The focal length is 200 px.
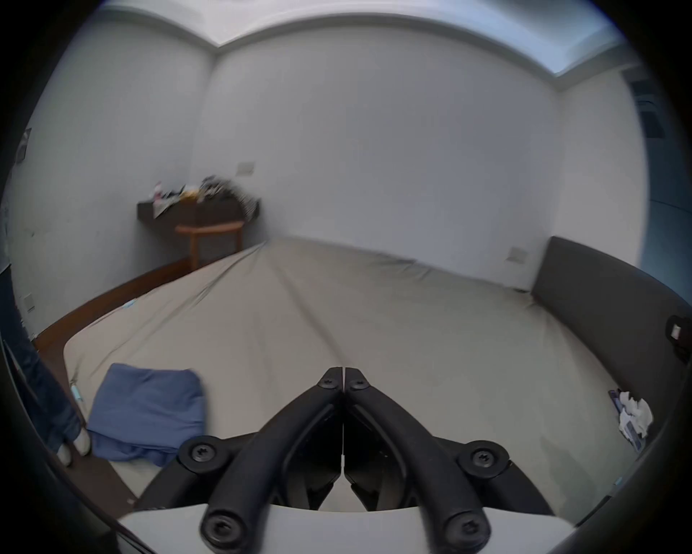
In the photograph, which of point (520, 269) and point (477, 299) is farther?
point (520, 269)

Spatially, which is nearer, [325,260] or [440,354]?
[440,354]

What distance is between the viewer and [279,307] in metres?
0.614

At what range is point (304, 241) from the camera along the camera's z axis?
1433 mm

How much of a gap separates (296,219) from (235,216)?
1.439ft

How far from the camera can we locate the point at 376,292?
86.1 centimetres

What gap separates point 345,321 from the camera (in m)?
0.620

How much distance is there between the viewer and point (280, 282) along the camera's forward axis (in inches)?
30.35

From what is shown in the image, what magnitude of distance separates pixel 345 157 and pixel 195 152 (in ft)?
5.085

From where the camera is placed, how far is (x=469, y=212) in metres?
1.167

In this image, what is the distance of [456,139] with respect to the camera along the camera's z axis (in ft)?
3.357

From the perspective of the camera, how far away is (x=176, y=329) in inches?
15.66

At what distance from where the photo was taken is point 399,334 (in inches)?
23.72

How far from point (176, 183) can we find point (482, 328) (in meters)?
2.519

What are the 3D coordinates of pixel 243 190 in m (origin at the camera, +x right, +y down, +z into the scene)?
(-0.839, -0.711, 1.446)

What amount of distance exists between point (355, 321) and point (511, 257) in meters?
1.333

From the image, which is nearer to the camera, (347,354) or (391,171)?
(347,354)

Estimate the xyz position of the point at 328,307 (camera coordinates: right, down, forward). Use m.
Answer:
(-0.058, 0.096, 0.676)

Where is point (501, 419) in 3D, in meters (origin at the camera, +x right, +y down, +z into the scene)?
(0.363, 0.331, 0.313)

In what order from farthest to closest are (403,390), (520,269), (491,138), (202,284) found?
(520,269) → (491,138) → (202,284) → (403,390)

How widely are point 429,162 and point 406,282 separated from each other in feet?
2.647

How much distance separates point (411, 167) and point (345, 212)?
1.770ft

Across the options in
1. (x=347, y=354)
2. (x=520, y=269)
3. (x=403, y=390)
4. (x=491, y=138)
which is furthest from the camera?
(x=520, y=269)
